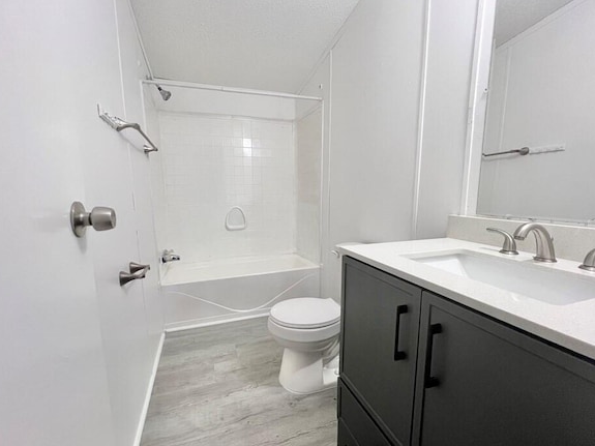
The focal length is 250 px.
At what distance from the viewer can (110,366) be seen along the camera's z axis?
2.76 feet

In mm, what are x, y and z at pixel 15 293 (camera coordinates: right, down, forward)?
(-412, 103, 358)

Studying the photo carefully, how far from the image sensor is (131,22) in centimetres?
161

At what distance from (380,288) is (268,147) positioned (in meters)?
2.64

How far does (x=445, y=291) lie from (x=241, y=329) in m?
1.93

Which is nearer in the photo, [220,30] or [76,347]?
[76,347]

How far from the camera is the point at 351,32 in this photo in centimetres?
178

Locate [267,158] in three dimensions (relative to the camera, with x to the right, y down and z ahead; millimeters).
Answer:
(-375, -779, 3142)

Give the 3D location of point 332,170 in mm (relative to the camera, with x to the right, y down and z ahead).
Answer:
(288, -434, 2144)

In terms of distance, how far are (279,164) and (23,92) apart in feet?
9.30

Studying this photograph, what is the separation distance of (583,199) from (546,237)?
0.63ft

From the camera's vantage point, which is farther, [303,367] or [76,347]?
[303,367]

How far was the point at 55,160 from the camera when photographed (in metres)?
0.51

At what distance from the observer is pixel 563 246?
0.85 meters

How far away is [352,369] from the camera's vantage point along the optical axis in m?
0.99

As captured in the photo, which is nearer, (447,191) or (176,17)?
(447,191)

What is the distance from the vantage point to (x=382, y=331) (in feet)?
2.68

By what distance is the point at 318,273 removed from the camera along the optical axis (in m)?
2.56

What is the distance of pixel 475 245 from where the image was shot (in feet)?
3.50

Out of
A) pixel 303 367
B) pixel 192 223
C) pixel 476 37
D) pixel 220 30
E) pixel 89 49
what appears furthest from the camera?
pixel 192 223

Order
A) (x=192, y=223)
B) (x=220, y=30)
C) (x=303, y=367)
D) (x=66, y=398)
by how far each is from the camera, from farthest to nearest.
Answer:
1. (x=192, y=223)
2. (x=220, y=30)
3. (x=303, y=367)
4. (x=66, y=398)

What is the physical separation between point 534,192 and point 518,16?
695 millimetres

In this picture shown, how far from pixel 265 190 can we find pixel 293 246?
2.63 ft
